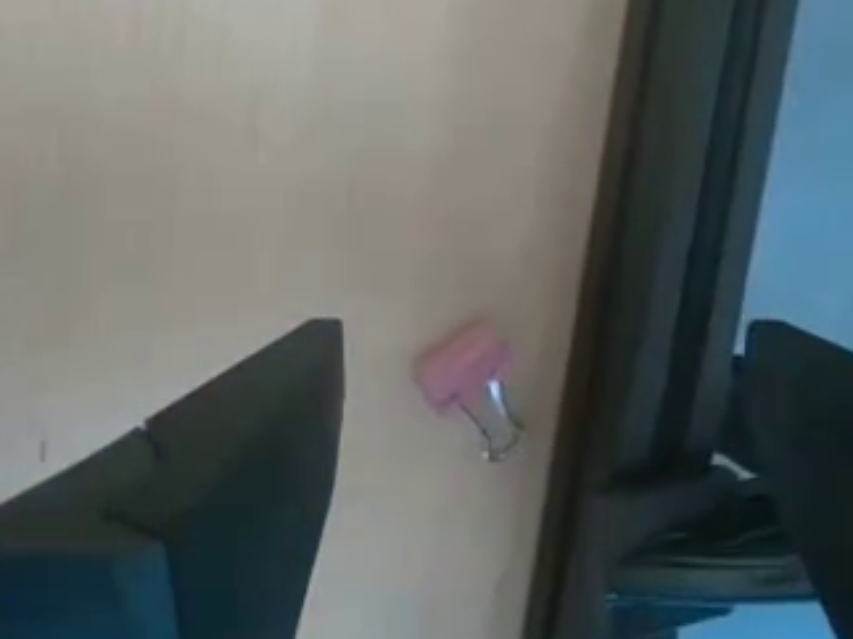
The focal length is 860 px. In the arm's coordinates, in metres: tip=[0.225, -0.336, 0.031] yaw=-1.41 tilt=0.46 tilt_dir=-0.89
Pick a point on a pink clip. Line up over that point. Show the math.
Pink clip: pixel (471, 378)
Where the gripper would land: (421, 298)
Offset right in the picture ≈ 0.009 m
Offset up in the picture ≈ -0.015 m
Picture right, in the arm's axes = (cos(yaw), sin(yaw)) = (cos(-1.41), sin(-1.41)) = (0.160, -0.987)
Picture up, in the arm's axes = (-sin(yaw), cos(yaw)) = (0.987, 0.160)
Move = offset right × picture right + offset up × picture up = 0.009 × (0.160, -0.987) + (-0.015) × (0.987, 0.160) = (-0.013, -0.011) m
Goal = tip + move = (0.225, -0.336) + (-0.013, -0.011) = (0.212, -0.347) m
Distance to move = √((-0.013)² + (-0.011)²) = 0.017 m
Lined up to begin with (within 0.02 m)? 0.017 < 0.02, so yes
